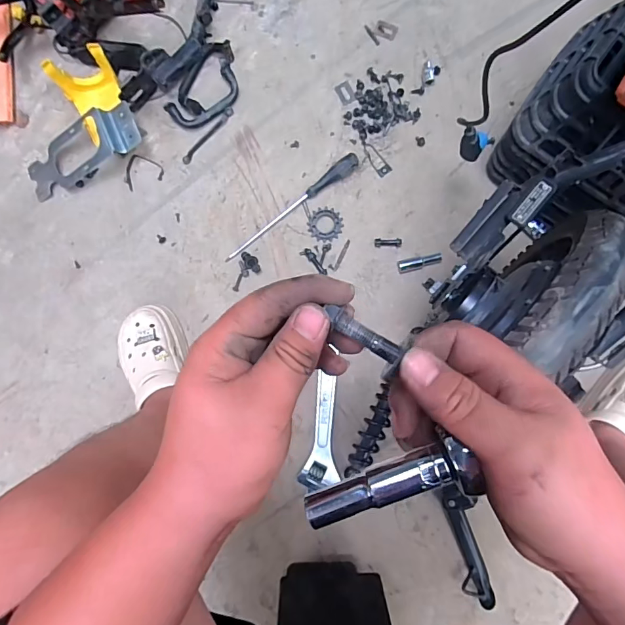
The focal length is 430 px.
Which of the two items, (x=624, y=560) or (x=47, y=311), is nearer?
(x=624, y=560)

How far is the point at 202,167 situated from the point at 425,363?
0.77m

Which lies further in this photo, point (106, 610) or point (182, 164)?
point (182, 164)

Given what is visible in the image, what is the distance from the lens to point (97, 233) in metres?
0.86

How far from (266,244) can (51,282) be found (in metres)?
0.44

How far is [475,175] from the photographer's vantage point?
800 millimetres

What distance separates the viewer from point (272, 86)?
33.51 inches

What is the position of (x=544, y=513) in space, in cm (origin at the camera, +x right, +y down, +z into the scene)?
(9.6, 8.3, 17.9)

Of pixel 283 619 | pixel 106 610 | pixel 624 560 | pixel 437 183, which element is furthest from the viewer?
pixel 437 183

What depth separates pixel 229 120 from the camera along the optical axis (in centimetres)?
84.8

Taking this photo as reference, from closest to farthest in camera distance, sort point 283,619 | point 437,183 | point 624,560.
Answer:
1. point 624,560
2. point 283,619
3. point 437,183

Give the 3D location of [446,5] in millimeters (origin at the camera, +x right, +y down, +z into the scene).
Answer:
(259, -592, 832)

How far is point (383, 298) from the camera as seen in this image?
801 millimetres

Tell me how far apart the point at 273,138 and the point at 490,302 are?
1.760 feet

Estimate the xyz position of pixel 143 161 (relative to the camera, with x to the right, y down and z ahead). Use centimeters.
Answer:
(-33.4, -30.1, 85.8)

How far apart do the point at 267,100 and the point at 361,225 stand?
31.4 cm

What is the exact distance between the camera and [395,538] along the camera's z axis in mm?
759

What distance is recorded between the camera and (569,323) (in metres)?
0.39

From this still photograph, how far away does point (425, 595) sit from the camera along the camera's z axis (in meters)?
0.74

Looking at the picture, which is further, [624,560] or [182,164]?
[182,164]

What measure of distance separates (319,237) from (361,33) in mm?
412

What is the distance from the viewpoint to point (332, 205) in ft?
2.66

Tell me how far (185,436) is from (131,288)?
27.98 inches
